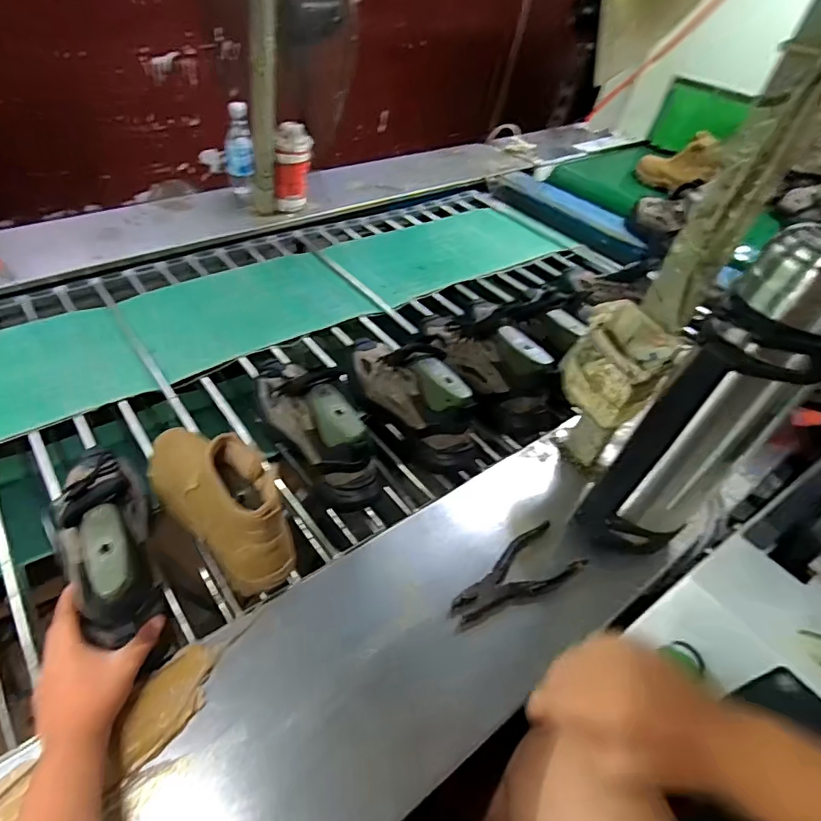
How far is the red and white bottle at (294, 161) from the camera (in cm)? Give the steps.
Edges: (295, 121), (290, 213)
Physical size across the line of sight ≈ 22.9 cm
Size in the image = sqrt((295 - 290)^2 + (213 - 121)^2) = 92 px
Focal length ≈ 520 px
Distance = focal length * physical size / size in the image = 520 * 22.9 / 92 = 129.4 cm
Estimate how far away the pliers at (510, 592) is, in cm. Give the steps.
Edges: (450, 614), (586, 560)
Physical size across the line of sight ≈ 17.9 cm
Size in the image = sqrt((586 - 450)^2 + (614 - 560)^2) = 146 px
Distance = focal length * physical size / size in the image = 520 * 17.9 / 146 = 63.8 cm
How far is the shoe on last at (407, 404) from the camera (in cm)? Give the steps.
Edges: (368, 340), (474, 467)
Physical size across the line of sight ≈ 26.5 cm
Size in the image = sqrt((474 - 368)^2 + (467 - 340)^2) = 165 px
Distance = focal length * physical size / size in the image = 520 * 26.5 / 165 = 83.5 cm
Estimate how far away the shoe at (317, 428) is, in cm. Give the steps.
Edges: (283, 362), (354, 510)
Physical size across the line of sight ≈ 23.8 cm
Size in the image = sqrt((354 - 283)^2 + (510 - 362)^2) = 164 px
Distance = focal length * physical size / size in the image = 520 * 23.8 / 164 = 75.5 cm
